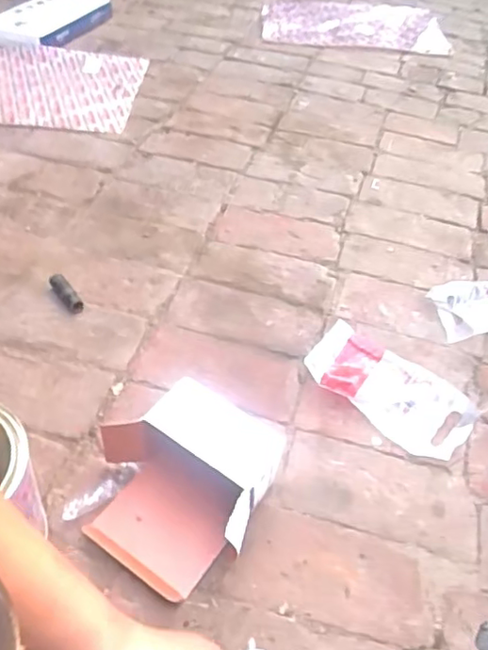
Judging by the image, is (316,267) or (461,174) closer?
(316,267)

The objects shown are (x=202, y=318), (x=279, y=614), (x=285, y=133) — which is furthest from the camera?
(x=285, y=133)

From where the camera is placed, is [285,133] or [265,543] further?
[285,133]

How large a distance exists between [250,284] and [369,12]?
1.294 metres

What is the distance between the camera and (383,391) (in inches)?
31.69

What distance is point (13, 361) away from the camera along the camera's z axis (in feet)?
2.712

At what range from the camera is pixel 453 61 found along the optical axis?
160.6cm

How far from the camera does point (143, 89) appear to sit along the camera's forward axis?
4.833 feet

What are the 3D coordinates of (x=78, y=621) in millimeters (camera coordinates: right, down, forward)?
(-107, 191, 382)

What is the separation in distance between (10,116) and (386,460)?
1097 mm

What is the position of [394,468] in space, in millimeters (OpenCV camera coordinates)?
(188, 180, 744)

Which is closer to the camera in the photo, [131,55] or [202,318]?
[202,318]

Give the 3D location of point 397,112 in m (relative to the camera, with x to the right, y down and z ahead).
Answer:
(0.359, -0.498, 1.407)

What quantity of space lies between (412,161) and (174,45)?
32.30 inches

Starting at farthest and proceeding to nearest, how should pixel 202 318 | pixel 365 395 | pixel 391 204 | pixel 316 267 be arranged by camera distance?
pixel 391 204, pixel 316 267, pixel 202 318, pixel 365 395

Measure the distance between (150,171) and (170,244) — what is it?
246 mm

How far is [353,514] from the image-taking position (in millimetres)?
699

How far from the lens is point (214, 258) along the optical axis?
3.333ft

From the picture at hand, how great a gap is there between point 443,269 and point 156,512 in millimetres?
625

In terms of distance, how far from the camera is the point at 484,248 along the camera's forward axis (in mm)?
1054

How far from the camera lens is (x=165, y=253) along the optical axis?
1.017 metres

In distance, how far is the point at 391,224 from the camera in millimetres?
1096

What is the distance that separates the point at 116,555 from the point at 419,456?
38.7cm
